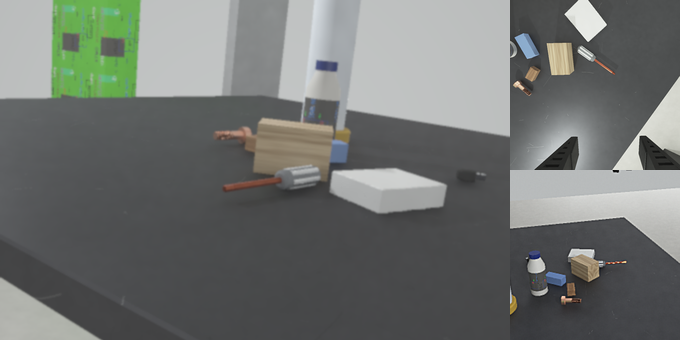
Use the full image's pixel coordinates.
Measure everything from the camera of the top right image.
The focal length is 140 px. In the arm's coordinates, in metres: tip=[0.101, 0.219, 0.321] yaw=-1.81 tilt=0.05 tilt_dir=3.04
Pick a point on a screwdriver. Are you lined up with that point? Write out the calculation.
Screwdriver: at (591, 57)
Spot straight below the gripper: (607, 71)
Gap right in the image ~ -0.046 m
Gap up in the image ~ 0.044 m
Image right, in the arm's axes = (cos(yaw), sin(yaw)) = (cos(-1.81), sin(-1.81)) = (-0.237, -0.972)
Image up, in the arm's axes = (-sin(yaw), cos(yaw)) = (0.972, -0.237)
Move = gap right * image right + gap up * image up = -0.046 * (-0.237, -0.972) + 0.044 * (0.972, -0.237) = (0.054, 0.034) m
Goal = tip + move = (0.101, 0.219) + (0.054, 0.034) = (0.155, 0.253) m
Length of the move = sqrt(0.054**2 + 0.034**2) = 0.064 m
Lined up (within 0.02 m)? 0.064 >= 0.02, so no
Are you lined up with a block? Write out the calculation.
Block: at (560, 58)
Spot straight below the gripper: (607, 71)
Gap right in the image ~ -0.119 m
Gap up in the image ~ 0.044 m
Image right, in the arm's axes = (cos(yaw), sin(yaw)) = (cos(-1.81), sin(-1.81)) = (-0.237, -0.972)
Image up, in the arm's axes = (-sin(yaw), cos(yaw)) = (0.972, -0.237)
Move = gap right * image right + gap up * image up = -0.119 * (-0.237, -0.972) + 0.044 * (0.972, -0.237) = (0.071, 0.105) m
Goal = tip + move = (0.101, 0.219) + (0.071, 0.105) = (0.172, 0.324) m
Length of the move = sqrt(0.071**2 + 0.105**2) = 0.127 m
Lined up (within 0.02 m)? 0.127 >= 0.02, so no
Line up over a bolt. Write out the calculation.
Bolt: at (521, 87)
Spot straight below the gripper: (607, 71)
Gap right in the image ~ -0.257 m
Gap up in the image ~ -0.045 m
Image right, in the arm's axes = (cos(yaw), sin(yaw)) = (cos(-1.81), sin(-1.81)) = (-0.237, -0.972)
Image up, in the arm's axes = (-sin(yaw), cos(yaw)) = (0.972, -0.237)
Move = gap right * image right + gap up * image up = -0.257 * (-0.237, -0.972) + (-0.045) * (0.972, -0.237) = (0.017, 0.260) m
Goal = tip + move = (0.101, 0.219) + (0.017, 0.260) = (0.118, 0.479) m
Length of the move = sqrt(0.017**2 + 0.260**2) = 0.261 m
Already lined up (within 0.02 m)? 0.261 >= 0.02, so no
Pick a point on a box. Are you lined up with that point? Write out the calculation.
Box: at (585, 19)
Spot straight below the gripper: (607, 71)
Gap right in the image ~ -0.055 m
Gap up in the image ~ 0.140 m
Image right, in the arm's axes = (cos(yaw), sin(yaw)) = (cos(-1.81), sin(-1.81)) = (-0.237, -0.972)
Image up, in the arm's axes = (-sin(yaw), cos(yaw)) = (0.972, -0.237)
Move = gap right * image right + gap up * image up = -0.055 * (-0.237, -0.972) + 0.140 * (0.972, -0.237) = (0.149, 0.020) m
Goal = tip + move = (0.101, 0.219) + (0.149, 0.020) = (0.250, 0.239) m
Length of the move = sqrt(0.149**2 + 0.020**2) = 0.150 m
Lined up (within 0.02 m)? 0.150 >= 0.02, so no
